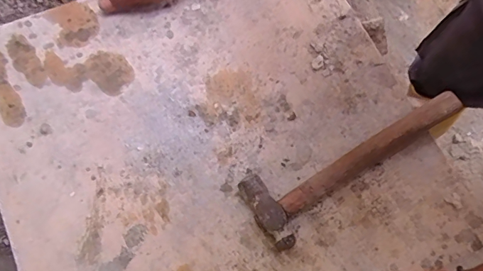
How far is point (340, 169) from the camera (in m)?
0.465
